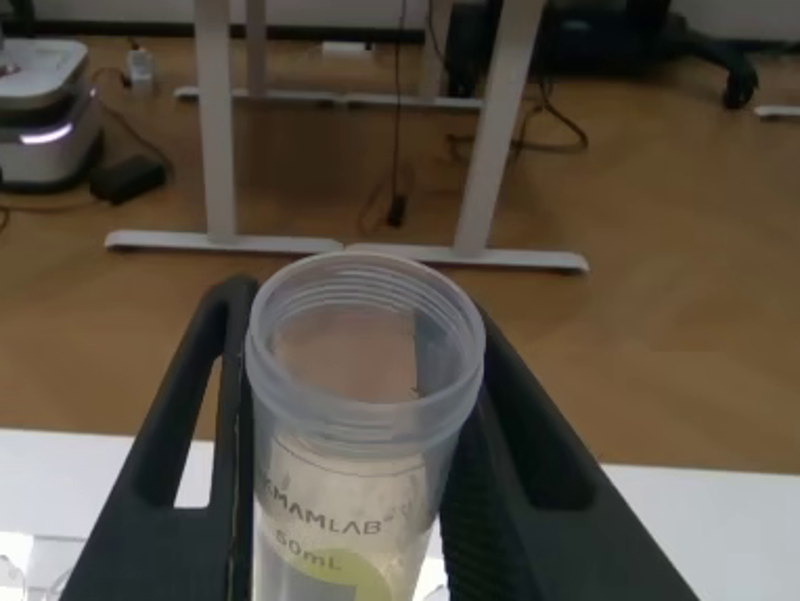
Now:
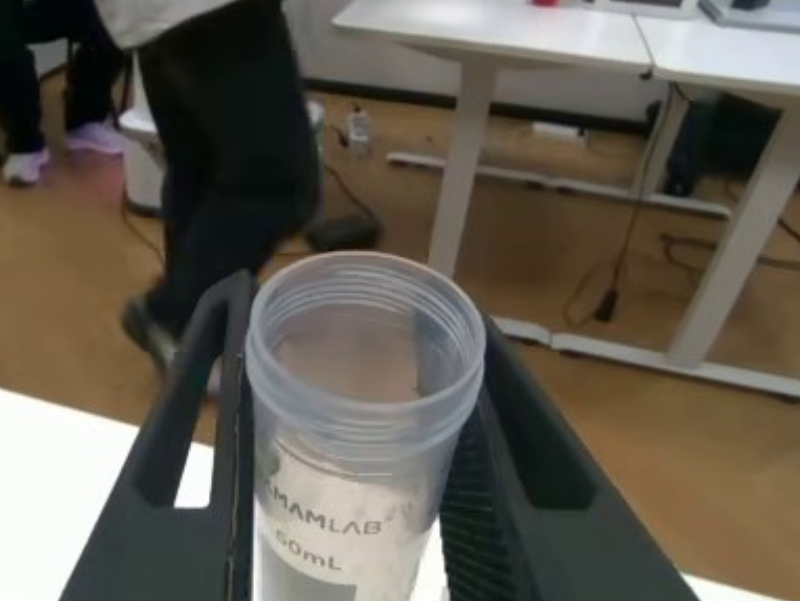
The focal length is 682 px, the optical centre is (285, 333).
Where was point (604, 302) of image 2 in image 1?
[393, 208]
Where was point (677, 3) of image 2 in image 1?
out of view
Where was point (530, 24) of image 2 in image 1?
out of view
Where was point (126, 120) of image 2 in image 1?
out of view
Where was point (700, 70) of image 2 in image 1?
out of view
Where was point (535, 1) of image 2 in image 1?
out of view
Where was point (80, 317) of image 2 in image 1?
out of view
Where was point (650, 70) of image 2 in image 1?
out of view
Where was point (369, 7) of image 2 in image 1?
out of view
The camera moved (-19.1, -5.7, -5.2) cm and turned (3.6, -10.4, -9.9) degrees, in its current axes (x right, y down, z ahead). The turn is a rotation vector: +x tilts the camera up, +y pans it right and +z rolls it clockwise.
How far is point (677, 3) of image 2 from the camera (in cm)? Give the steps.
Match in image 1: out of view, so can't triangulate
Depth ≈ 145.5 cm
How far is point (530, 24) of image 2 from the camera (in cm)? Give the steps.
Match in image 1: out of view, so can't triangulate
Depth ≈ 137.5 cm
